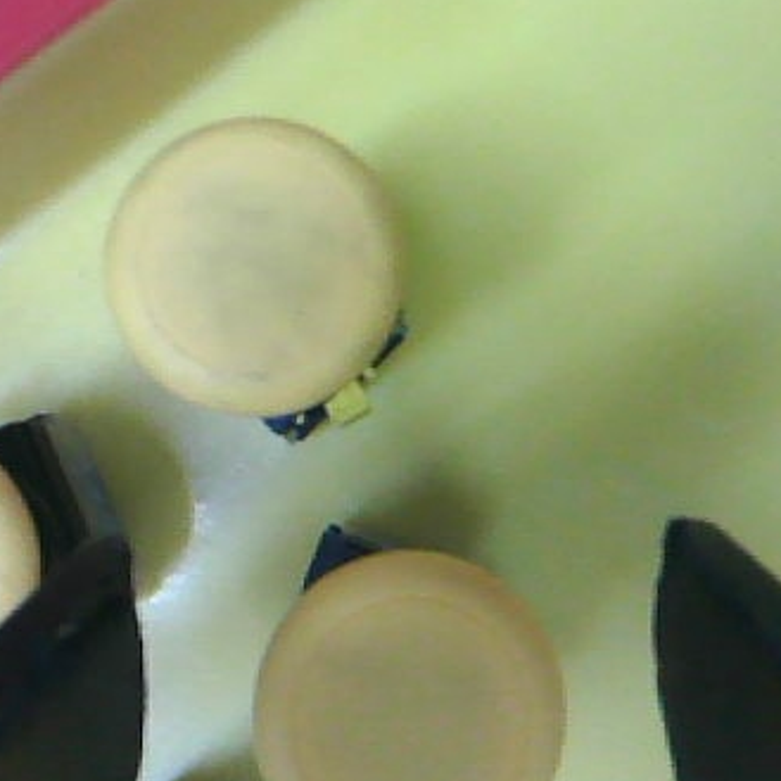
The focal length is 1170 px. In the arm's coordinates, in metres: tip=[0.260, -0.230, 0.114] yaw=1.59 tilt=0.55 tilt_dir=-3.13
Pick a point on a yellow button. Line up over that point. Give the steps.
Yellow button: pixel (409, 713)
Going straight down, the gripper lands at: (422, 602)
Error right in the image ≈ -0.002 m
Error up in the image ≈ -0.013 m
Image right, in the arm's axes = (cos(yaw), sin(yaw)) = (cos(1.59), sin(1.59)) = (-0.019, 1.000)
Image up, in the arm's axes = (-sin(yaw), cos(yaw)) = (-1.000, -0.019)
Move = error right * image right + error up * image up = -0.002 * (-0.019, 1.000) + (-0.013) * (-1.000, -0.019) = (0.013, -0.002) m
Target = tip + move = (0.260, -0.230) + (0.013, -0.002) = (0.273, -0.232) m
Distance to move = sqrt(0.013^2 + (-0.002)^2) = 0.013 m
Lined up before the move (within 0.02 m)? 0.013 < 0.02, so yes
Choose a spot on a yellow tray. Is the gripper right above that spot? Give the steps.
Yellow tray: pixel (763, 136)
Going straight down, the gripper lands at: (422, 602)
Error right in the image ≈ 0.069 m
Error up in the image ≈ 0.082 m
Image right, in the arm's axes = (cos(yaw), sin(yaw)) = (cos(1.59), sin(1.59)) = (-0.019, 1.000)
Image up, in the arm's axes = (-sin(yaw), cos(yaw)) = (-1.000, -0.019)
Move = error right * image right + error up * image up = 0.069 * (-0.019, 1.000) + 0.082 * (-1.000, -0.019) = (-0.083, 0.067) m
Target = tip + move = (0.260, -0.230) + (-0.083, 0.067) = (0.177, -0.163) m
Distance to move = sqrt((-0.083)^2 + 0.067^2) = 0.107 m
Lined up (within 0.02 m)? 0.107 >= 0.02, so no
